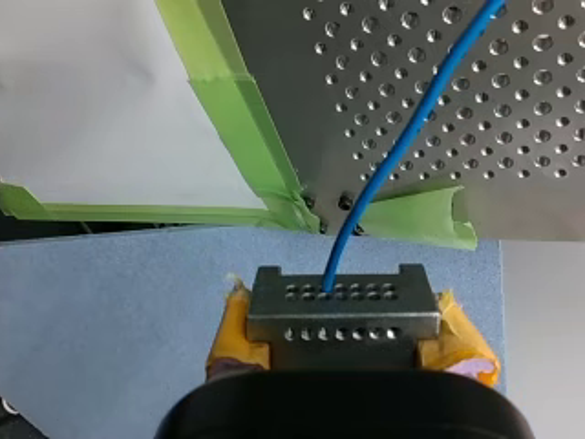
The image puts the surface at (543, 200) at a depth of 33.8 cm.
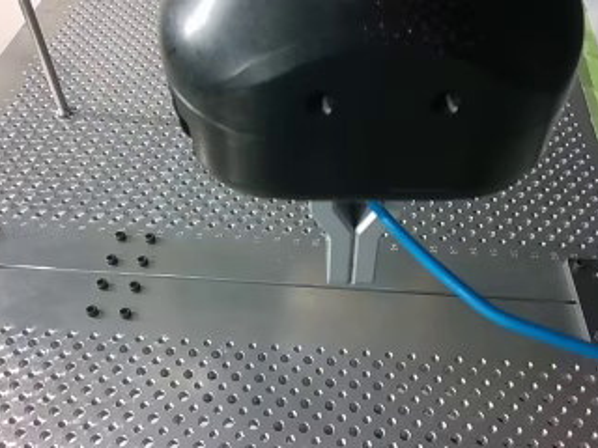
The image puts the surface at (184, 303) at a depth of 52.5 cm.
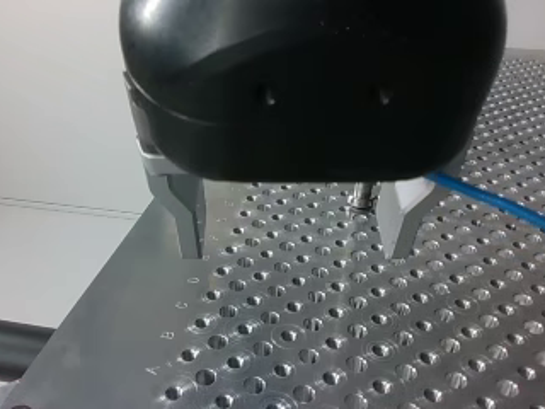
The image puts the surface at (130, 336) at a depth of 22.6 cm.
